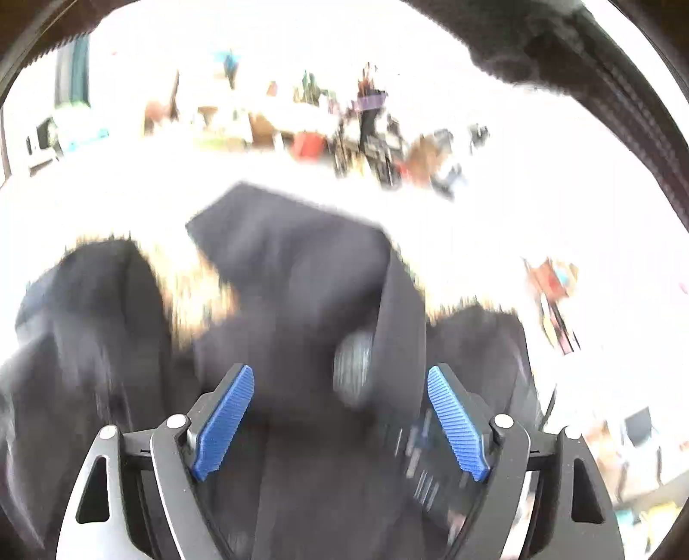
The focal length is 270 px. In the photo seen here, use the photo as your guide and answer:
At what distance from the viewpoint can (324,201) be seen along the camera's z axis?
1693 mm

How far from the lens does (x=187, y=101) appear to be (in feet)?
4.331

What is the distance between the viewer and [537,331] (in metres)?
2.039

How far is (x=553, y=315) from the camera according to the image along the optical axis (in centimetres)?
229.1

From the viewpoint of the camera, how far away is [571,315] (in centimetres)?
222.5

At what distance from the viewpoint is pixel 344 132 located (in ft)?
6.096

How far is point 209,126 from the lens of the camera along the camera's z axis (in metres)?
1.493

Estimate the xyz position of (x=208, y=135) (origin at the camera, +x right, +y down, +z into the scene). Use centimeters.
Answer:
(-99.2, -114.5, 152.3)

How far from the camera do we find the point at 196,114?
4.642 ft

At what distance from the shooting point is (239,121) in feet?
5.050

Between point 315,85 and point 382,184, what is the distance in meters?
1.051

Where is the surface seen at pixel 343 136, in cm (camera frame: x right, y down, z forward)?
(0.1, -125.0, 188.7)

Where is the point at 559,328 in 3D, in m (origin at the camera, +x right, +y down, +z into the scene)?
(2.362, 0.402, 2.189)
